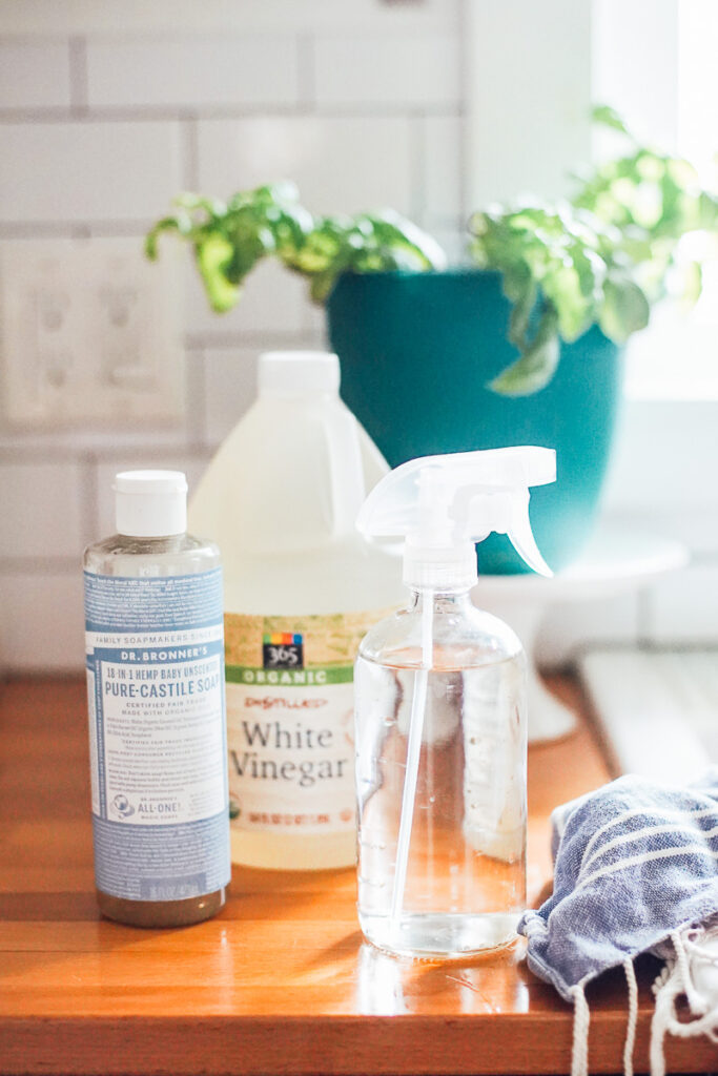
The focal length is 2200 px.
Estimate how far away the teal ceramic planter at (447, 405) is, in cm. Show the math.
Edges: (330, 294), (606, 471)
Real size ≈ 17.8 cm
Size in the image = √((606 - 330)² + (471 - 294)²) = 328 px
Depth = focal length × real size / size in the image = 2200 × 17.8 / 328 = 119.4 cm
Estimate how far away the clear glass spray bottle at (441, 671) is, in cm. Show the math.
Edges: (460, 452), (425, 957)
Real size ≈ 23.7 cm
Size in the image = √((460 - 425)² + (957 - 452)²) = 506 px
Depth = focal length × real size / size in the image = 2200 × 23.7 / 506 = 103.0 cm
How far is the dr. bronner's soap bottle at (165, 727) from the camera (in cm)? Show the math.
Edges: (148, 469), (163, 929)
Real size ≈ 21.3 cm
Size in the image = √((163 - 148)² + (929 - 469)²) = 460 px
Depth = focal length × real size / size in the image = 2200 × 21.3 / 460 = 101.9 cm
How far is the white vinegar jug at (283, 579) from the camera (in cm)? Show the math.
Edges: (270, 351), (335, 868)
Real size ≈ 26.2 cm
Size in the image = √((335 - 270)² + (868 - 351)²) = 521 px
Depth = focal length × real size / size in the image = 2200 × 26.2 / 521 = 110.6 cm
